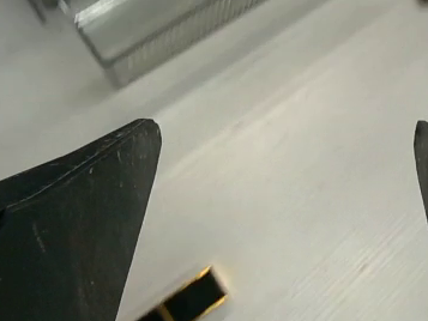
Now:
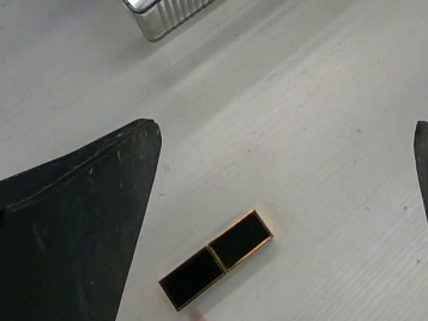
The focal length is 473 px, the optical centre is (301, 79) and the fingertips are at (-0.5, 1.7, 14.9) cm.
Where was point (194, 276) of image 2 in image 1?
out of view
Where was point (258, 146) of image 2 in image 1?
[218, 198]
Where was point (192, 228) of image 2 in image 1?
[145, 283]
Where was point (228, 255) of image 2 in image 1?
[180, 315]
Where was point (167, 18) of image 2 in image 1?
[136, 64]
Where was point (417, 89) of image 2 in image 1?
[383, 145]
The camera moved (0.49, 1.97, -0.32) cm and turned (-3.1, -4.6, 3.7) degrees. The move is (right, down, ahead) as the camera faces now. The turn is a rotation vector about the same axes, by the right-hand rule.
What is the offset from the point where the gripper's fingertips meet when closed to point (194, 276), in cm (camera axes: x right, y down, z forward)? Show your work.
In image 1: out of view, so can't triangulate
Depth ~ 29.5 cm
Right of the camera = (x - centre x) * depth / focal length = (194 - 301) * 29.5 / 473 = -6.7 cm
Down from the camera = (y - centre y) * depth / focal length = (276 - 79) * 29.5 / 473 = 12.3 cm
Offset = (right, down, depth) - fingertips = (-6.7, 12.3, 29.5) - (-0.5, 1.7, 14.9) = (-6.2, 10.6, 14.6) cm
Between the fingers? no
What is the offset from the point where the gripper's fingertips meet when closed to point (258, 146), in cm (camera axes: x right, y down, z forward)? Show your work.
In image 1: (218, 198)
Lens distortion: small
Without the rotation = (218, 198) rotated by (3.1, 4.6, -3.7) degrees = (264, 174)
Shift in y = 174 - 146 = 28 px
Pixels from centre = 174 - 79 = 95 px
Depth = (focal length * move down - pixels from centre * move ahead) / shift = (473 * 1.97 - 95 * (-0.32)) / 28 = (931.81 - (-30.4)) / 28 = 962.21 / 28 = 34.4 cm
Right of the camera = (x - centre x) * depth / focal length = (258 - 301) * 34.4 / 473 = -3.1 cm
Down from the camera = (y - centre y) * depth / focal length = (146 - 79) * 34.4 / 473 = 4.9 cm
Offset = (right, down, depth) - fingertips = (-3.1, 4.9, 34.4) - (-0.5, 1.7, 14.9) = (-2.6, 3.2, 19.5) cm
Between the fingers? no
